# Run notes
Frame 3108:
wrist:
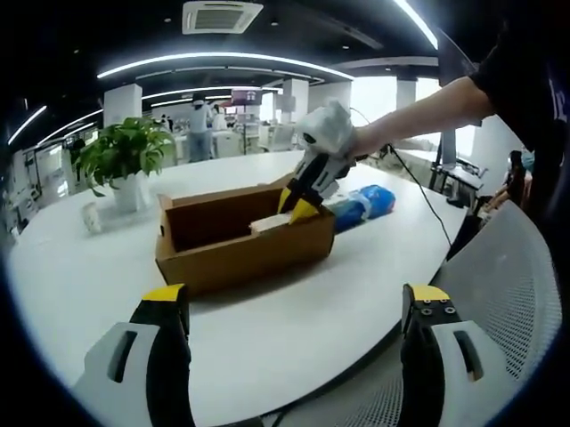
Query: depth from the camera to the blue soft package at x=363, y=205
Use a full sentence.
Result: From where the picture was taken, the blue soft package at x=363, y=205 is about 46.0 cm away.
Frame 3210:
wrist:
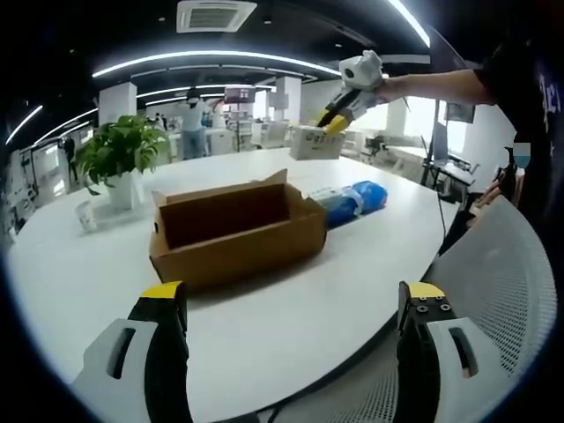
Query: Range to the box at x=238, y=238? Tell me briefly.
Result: The scene depth at the box at x=238, y=238 is 24.3 cm.
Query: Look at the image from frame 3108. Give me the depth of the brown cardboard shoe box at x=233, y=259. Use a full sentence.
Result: The brown cardboard shoe box at x=233, y=259 appears at a camera distance of 24.7 cm.
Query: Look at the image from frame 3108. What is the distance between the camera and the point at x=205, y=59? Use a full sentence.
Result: Relative to the camera, the point at x=205, y=59 sits at a depth of 329.7 cm.
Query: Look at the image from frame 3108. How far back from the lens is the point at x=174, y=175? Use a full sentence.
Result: In camera coordinates, the point at x=174, y=175 has a depth of 79.2 cm.
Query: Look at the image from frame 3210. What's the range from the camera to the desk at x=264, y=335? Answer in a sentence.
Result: The camera's distance to the desk at x=264, y=335 comes out to 19.6 cm.
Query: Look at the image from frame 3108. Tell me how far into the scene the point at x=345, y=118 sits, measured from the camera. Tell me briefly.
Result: The depth of the point at x=345, y=118 is 23.5 cm.
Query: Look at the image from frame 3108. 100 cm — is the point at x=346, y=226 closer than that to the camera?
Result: Yes
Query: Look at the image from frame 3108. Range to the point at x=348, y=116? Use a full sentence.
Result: From the lens, the point at x=348, y=116 is about 23.6 cm away.
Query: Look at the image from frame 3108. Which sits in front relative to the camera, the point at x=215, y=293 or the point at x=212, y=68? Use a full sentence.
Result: Between the point at x=212, y=68 and the point at x=215, y=293, the nearer to the camera turns out to be the point at x=215, y=293.
